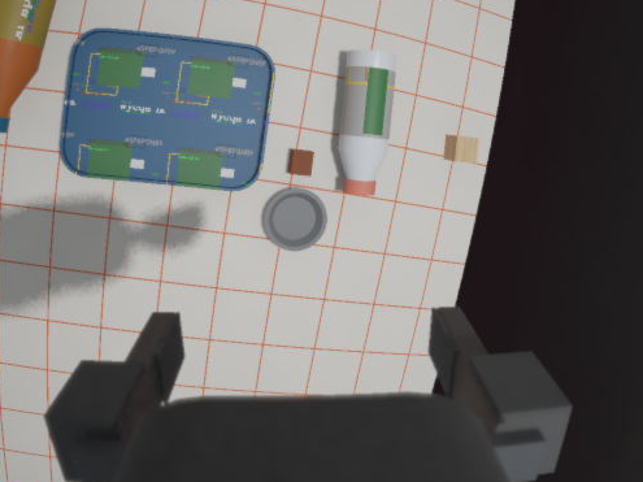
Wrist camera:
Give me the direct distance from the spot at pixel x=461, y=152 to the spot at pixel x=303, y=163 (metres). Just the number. 0.16
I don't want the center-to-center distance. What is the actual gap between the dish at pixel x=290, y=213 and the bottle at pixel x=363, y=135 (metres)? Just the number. 0.02
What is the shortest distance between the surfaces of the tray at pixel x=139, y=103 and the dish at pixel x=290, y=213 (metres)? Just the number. 0.02
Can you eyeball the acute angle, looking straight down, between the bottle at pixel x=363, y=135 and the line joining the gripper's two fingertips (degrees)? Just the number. 84
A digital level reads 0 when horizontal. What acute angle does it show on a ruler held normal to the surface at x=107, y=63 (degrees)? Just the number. 90
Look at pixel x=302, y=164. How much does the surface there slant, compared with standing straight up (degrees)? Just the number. 90
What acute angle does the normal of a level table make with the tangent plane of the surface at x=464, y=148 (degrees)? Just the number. 90
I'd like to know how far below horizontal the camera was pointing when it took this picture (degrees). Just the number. 71
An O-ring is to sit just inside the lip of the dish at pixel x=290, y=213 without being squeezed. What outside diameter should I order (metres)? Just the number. 0.05
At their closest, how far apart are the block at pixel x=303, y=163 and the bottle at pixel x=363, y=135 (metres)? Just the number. 0.02
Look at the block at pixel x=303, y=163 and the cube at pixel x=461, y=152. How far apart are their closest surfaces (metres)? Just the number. 0.14
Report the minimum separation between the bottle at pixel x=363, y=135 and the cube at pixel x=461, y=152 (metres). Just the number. 0.07
